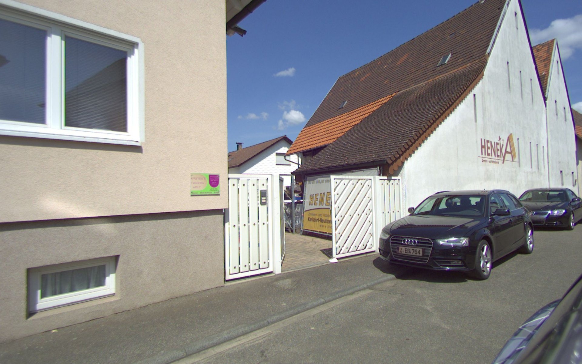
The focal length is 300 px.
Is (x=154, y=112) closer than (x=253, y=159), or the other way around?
(x=154, y=112)

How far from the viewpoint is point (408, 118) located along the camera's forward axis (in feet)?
31.8

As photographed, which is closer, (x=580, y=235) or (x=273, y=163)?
(x=580, y=235)

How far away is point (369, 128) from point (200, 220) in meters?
8.36

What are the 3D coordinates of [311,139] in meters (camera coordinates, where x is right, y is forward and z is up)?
(1.59, 20.00, 2.52)

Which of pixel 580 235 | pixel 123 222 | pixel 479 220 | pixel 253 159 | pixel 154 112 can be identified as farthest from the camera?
pixel 253 159

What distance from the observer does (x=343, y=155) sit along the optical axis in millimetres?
9602

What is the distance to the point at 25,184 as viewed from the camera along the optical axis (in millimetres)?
3301

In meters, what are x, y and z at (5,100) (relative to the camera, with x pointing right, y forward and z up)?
(-3.27, 3.50, 0.87)

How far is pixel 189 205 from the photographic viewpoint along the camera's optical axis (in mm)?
4527

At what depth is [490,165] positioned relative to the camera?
36.9 feet

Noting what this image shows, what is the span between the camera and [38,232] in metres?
3.38

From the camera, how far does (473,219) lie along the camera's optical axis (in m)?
5.28

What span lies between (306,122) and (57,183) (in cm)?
2071

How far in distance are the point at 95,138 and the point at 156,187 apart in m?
0.95

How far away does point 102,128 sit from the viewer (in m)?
4.06

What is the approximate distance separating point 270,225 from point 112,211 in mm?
8347

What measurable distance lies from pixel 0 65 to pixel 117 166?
5.39ft

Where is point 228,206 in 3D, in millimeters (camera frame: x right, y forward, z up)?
(-988, 5074, -451)

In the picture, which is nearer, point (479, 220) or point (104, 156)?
point (104, 156)

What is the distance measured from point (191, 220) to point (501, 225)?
543 cm

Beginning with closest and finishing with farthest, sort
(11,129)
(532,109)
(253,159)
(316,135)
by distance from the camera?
(11,129)
(532,109)
(316,135)
(253,159)

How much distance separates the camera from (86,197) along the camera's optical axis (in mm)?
3676
